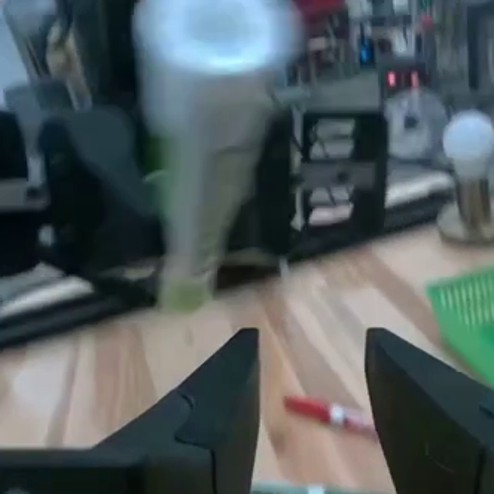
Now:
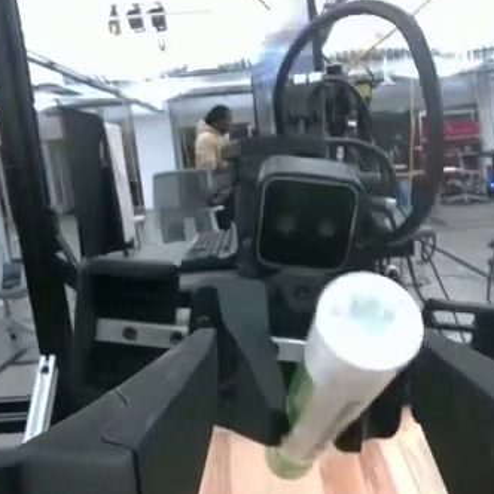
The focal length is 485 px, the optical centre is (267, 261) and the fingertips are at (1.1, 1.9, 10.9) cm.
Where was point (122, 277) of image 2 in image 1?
out of view
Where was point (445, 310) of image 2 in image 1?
[326, 117]
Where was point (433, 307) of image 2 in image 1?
[315, 116]
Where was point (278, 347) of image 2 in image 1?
[146, 175]
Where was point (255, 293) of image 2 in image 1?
[110, 121]
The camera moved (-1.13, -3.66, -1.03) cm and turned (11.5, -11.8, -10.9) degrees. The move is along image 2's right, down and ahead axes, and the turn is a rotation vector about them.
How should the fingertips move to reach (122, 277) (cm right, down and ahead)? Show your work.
Match in image 1: out of view, so can't triangulate
Depth by eye ≈ 20.2 cm
Right of the camera = (x − centre x) × depth / focal length = (122 − 267) × 20.2 / 485 = -6.0 cm
Down from the camera = (y − centre y) × depth / focal length = (277 − 261) × 20.2 / 485 = 0.7 cm
From the fingertips = (right, down, depth) − fingertips = (-6.0, 0.7, 20.2) − (1.1, 1.9, 10.9) = (-7.1, -1.2, 9.3) cm
Between the fingers? no
